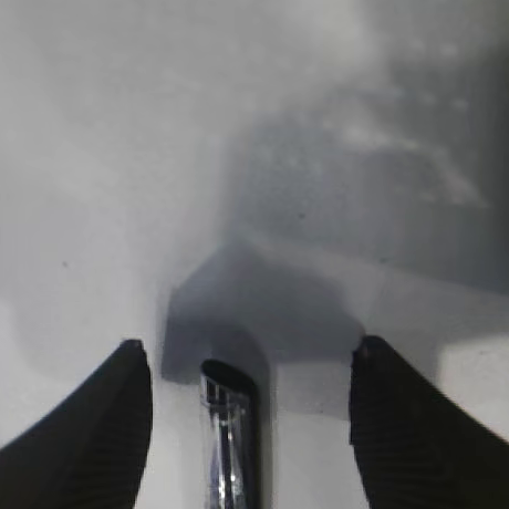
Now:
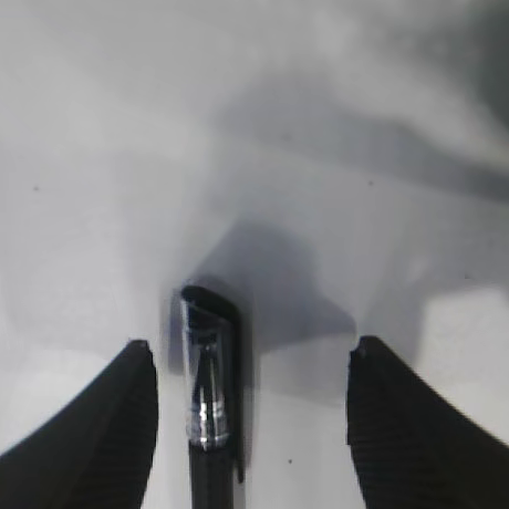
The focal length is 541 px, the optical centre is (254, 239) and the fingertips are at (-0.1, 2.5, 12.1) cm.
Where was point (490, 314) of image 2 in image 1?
[506, 363]
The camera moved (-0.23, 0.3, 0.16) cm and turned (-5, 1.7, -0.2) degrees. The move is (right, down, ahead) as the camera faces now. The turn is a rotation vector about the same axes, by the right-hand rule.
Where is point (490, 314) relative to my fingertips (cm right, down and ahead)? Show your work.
Same point in image 1: (506, 363)
Lens distortion: small
Without the rotation = (506, 363) rotated by (5, -1.7, 0.2) degrees = (483, 314)
Disparity in x = 483 − 490 = -7 px, too small to triangulate
Estimated depth ≈ 11.6 cm
Right of the camera = (x − centre x) × depth ÷ focal length = (490 − 254) × 11.6 ÷ 541 = 5.1 cm
Down from the camera = (y − centre y) × depth ÷ focal length = (314 − 239) × 11.6 ÷ 541 = 1.6 cm
Offset = (right, down, depth) − fingertips = (5.1, 1.6, 11.6) − (-0.1, 2.5, 12.1) = (5.2, -0.9, -0.5) cm
Between the fingers? no
